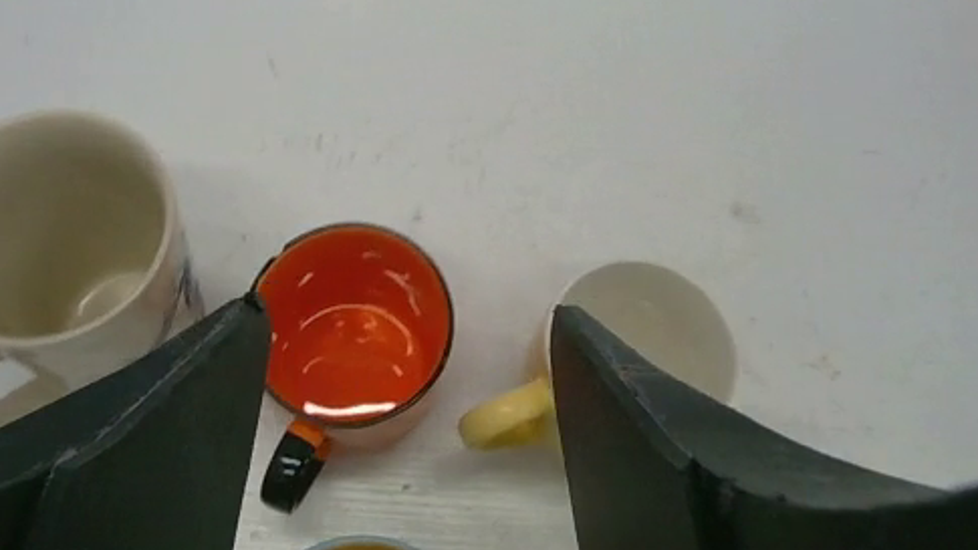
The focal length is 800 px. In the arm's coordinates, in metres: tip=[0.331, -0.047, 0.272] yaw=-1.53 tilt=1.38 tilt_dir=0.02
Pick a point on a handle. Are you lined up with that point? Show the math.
Handle: pixel (295, 466)
Spot straight below the gripper: (366, 517)
Error right in the image: about -0.031 m
Error up in the image: about 0.008 m
Image right, in the arm's axes = (cos(yaw), sin(yaw)) = (cos(-1.53), sin(-1.53)) = (0.041, -0.999)
Image up, in the arm's axes = (-sin(yaw), cos(yaw)) = (0.999, 0.041)
Move = error right * image right + error up * image up = -0.031 * (0.041, -0.999) + 0.008 * (0.999, 0.041) = (0.007, 0.031) m
Target = tip + move = (0.331, -0.047) + (0.007, 0.031) = (0.338, -0.016) m
Length of the move = sqrt(0.007^2 + 0.031^2) = 0.032 m
Lined up (within 0.02 m)? 0.032 >= 0.02, so no
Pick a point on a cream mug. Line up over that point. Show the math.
Cream mug: pixel (648, 305)
Spot straight below the gripper: (366, 517)
Error right in the image: about 0.116 m
Error up in the image: about 0.080 m
Image right, in the arm's axes = (cos(yaw), sin(yaw)) = (cos(-1.53), sin(-1.53)) = (0.041, -0.999)
Image up, in the arm's axes = (-sin(yaw), cos(yaw)) = (0.999, 0.041)
Move = error right * image right + error up * image up = 0.116 * (0.041, -0.999) + 0.080 * (0.999, 0.041) = (0.085, -0.113) m
Target = tip + move = (0.331, -0.047) + (0.085, -0.113) = (0.416, -0.160) m
Length of the move = sqrt(0.085^2 + (-0.113)^2) = 0.141 m
Lined up already (within 0.02 m)? 0.141 >= 0.02, so no
